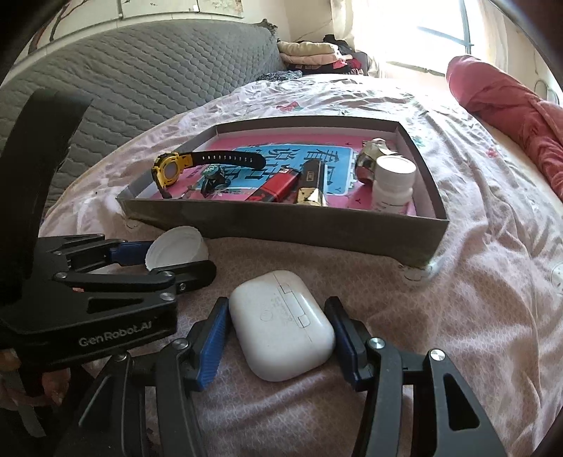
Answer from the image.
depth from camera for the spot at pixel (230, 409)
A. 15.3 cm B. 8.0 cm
B. 8.0 cm
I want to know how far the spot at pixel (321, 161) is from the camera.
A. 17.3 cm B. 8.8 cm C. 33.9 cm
A. 17.3 cm
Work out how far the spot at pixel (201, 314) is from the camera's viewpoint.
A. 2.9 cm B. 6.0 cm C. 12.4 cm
C. 12.4 cm
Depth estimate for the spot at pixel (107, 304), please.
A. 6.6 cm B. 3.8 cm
A. 6.6 cm
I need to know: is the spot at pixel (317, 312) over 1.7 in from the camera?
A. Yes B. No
A. Yes
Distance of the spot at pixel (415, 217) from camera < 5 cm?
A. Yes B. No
B. No
